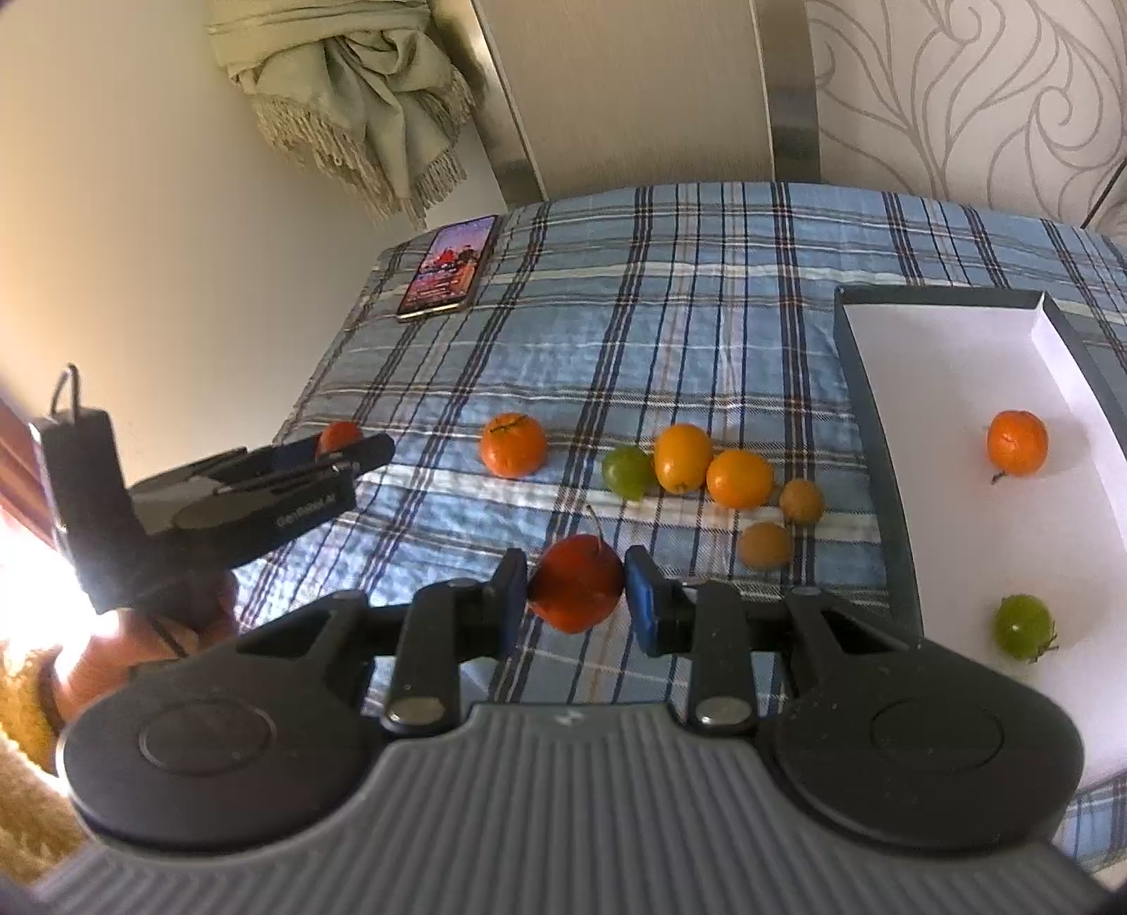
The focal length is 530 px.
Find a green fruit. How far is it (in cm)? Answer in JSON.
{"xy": [627, 468], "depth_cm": 27.5}
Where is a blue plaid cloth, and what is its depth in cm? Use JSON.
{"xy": [624, 316], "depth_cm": 38.6}
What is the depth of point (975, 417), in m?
0.245
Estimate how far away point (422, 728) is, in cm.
5.3
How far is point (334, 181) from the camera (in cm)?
53.4
